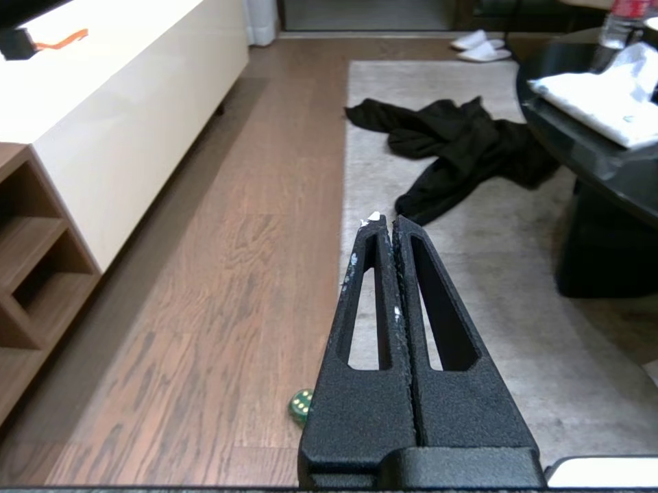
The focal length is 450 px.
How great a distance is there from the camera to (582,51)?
873 millimetres

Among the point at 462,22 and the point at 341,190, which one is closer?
the point at 341,190

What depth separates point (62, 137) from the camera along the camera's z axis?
2.489 ft

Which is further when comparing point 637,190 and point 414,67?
point 414,67

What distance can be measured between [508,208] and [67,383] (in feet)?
3.55

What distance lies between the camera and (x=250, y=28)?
7.063ft

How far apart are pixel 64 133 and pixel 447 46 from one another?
190.0 cm

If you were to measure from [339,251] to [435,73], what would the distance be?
120.1cm

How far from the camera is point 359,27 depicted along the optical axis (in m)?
2.44

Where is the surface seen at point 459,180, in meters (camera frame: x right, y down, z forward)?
(0.355, -0.179, 1.198)

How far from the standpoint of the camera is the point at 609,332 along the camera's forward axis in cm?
86.4

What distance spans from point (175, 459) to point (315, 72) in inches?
64.68

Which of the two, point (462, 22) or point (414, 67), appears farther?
point (462, 22)

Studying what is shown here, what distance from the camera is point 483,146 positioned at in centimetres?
125.7

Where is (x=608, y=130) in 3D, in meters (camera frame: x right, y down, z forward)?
(0.391, -0.163, 0.605)

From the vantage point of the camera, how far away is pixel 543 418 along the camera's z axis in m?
0.74

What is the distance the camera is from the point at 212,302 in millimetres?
992

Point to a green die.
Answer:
[300,405]
